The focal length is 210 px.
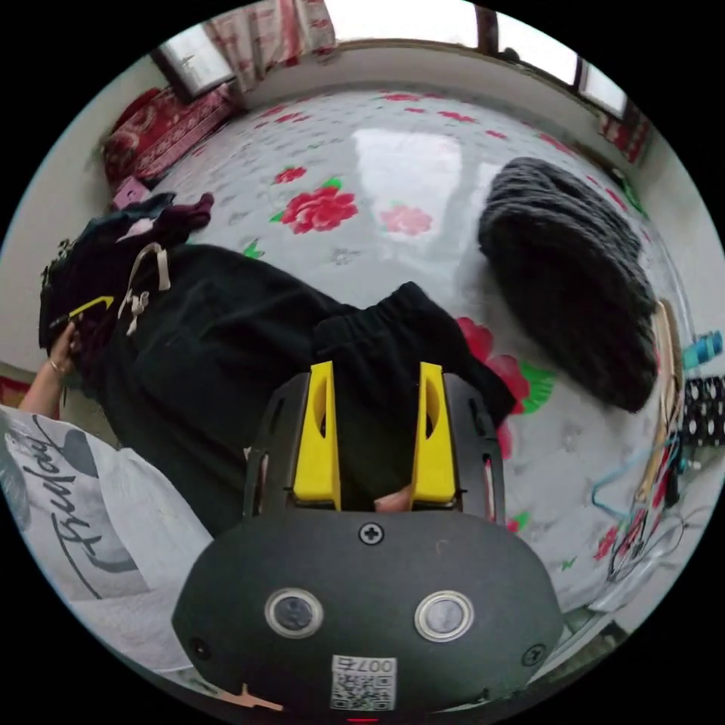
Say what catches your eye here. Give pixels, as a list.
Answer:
- dark grey knit (570, 279)

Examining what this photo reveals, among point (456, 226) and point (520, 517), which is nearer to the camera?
point (520, 517)

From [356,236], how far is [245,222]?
0.864 ft

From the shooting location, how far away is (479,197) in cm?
31.4

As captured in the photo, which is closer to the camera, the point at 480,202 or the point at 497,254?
the point at 497,254

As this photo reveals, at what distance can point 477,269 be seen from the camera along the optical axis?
27.9cm

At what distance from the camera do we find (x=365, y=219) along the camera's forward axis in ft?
1.037

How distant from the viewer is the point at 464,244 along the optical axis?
29.0cm

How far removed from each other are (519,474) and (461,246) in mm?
348

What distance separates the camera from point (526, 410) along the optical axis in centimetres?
23.0

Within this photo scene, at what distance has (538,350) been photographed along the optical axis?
0.243 m

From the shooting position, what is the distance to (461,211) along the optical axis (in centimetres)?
30.6

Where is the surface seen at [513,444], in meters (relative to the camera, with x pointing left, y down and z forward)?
(-0.195, 0.099, 0.224)

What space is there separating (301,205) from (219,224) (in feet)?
0.720

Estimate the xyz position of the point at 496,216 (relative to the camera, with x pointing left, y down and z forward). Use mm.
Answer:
(-155, -176, 180)

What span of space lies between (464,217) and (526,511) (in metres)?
0.483

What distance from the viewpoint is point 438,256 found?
0.289 metres
